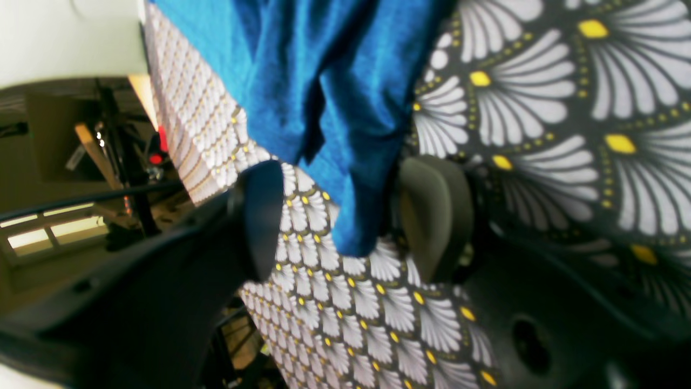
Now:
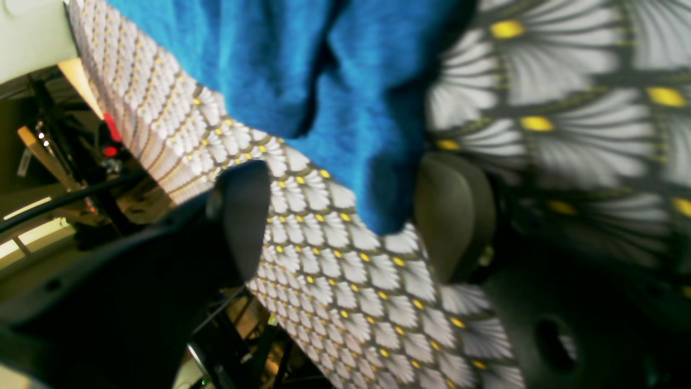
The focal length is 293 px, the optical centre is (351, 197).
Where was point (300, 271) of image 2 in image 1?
[293, 291]
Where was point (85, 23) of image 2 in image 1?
[158, 46]
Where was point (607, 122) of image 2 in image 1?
[563, 166]
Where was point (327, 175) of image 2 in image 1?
[327, 197]
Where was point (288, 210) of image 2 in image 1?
[291, 229]
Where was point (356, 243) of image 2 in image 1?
[344, 267]
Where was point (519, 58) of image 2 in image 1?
[491, 103]
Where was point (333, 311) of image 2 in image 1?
[318, 337]
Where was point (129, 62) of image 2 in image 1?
[188, 83]
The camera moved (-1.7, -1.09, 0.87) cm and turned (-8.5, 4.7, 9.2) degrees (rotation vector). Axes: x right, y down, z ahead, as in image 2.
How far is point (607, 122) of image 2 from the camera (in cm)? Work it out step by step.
Match in image 1: (563, 166)
Lens distortion: small
Without the rotation = (563, 166) rotated by (8.5, -4.7, -9.2) degrees = (524, 93)
Disparity in x = 524 - 607 = -83 px
Pixels from centre = 524 - 351 = 173 px
Depth = (focal length × move right - pixels from centre × move ahead) / disparity = (293 × (-1.7) - 173 × 0.87) / (-83) = (-498.1 - 150.51) / (-83) = -648.61 / (-83) = 7.8 cm
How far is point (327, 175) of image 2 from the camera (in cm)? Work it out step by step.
Match in image 1: (327, 197)
Lens distortion: small
Without the rotation = (327, 197) rotated by (8.5, -4.7, -9.2) degrees = (299, 159)
Disparity in x = 299 - 327 = -28 px
Pixels from centre = 299 - 351 = -52 px
Depth = (focal length × move right - pixels from centre × move ahead) / disparity = (293 × (-1.7) - (-52) × 0.87) / (-28) = (-498.1 - (-45.24)) / (-28) = -452.86 / (-28) = 16.2 cm
